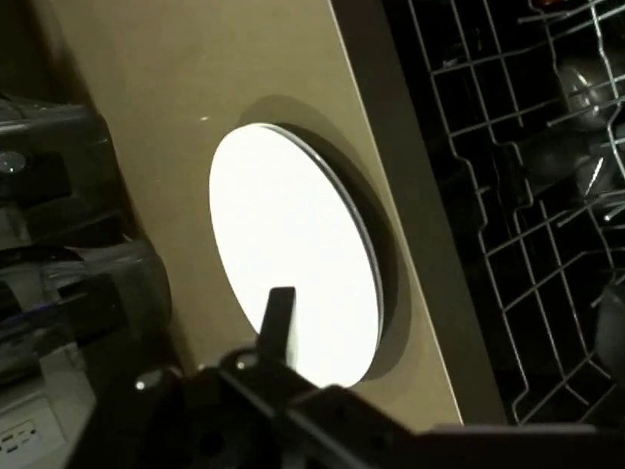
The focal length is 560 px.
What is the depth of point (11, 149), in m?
0.637
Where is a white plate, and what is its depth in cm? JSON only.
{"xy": [288, 228], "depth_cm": 40.8}
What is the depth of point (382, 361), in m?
0.404
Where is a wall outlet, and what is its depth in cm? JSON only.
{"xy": [19, 437], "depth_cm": 75.8}
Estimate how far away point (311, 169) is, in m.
0.349
